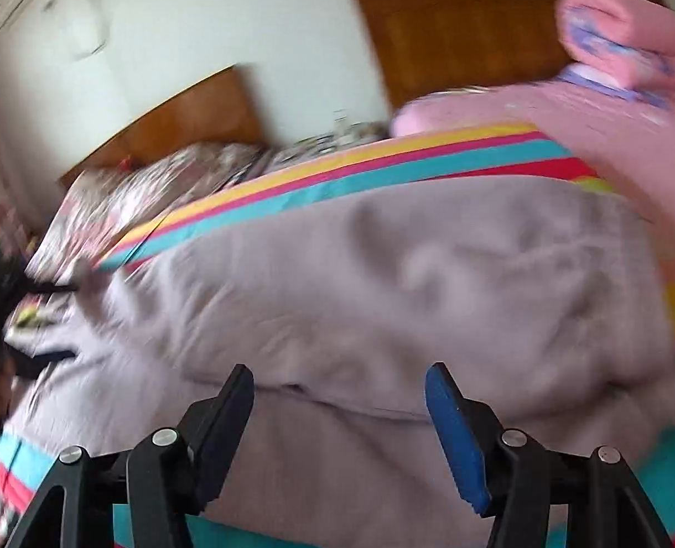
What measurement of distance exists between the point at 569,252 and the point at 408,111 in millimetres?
1018

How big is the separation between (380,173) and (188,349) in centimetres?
30.6

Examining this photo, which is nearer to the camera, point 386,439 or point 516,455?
point 516,455

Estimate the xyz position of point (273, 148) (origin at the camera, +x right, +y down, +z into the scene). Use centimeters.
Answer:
(-30.3, -59.3, 152.7)

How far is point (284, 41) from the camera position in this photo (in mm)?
1238

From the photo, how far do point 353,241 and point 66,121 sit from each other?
7.108 ft

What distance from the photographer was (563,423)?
125 mm

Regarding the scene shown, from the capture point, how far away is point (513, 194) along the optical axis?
0.812 ft

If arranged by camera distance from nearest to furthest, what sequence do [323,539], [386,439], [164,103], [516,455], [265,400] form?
[516,455] < [323,539] < [386,439] < [265,400] < [164,103]

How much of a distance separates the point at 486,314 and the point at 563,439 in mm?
88

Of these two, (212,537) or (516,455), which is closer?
(516,455)

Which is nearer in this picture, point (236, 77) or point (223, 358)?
point (223, 358)

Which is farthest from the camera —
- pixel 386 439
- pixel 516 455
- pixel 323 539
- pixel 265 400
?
pixel 265 400

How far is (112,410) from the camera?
21.6 cm

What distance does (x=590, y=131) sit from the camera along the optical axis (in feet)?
1.966

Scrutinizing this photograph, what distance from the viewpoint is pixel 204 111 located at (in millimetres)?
1419

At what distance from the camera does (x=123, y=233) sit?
1.026 metres

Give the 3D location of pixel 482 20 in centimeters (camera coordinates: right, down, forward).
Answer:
(57.4, -102.3, 100.0)

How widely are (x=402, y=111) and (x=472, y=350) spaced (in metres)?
1.161

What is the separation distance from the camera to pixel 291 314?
9.35 inches

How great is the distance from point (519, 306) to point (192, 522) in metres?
0.230

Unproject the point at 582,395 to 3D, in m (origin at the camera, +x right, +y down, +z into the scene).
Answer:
(0.121, 0.059, 0.130)

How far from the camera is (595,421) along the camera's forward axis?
117mm
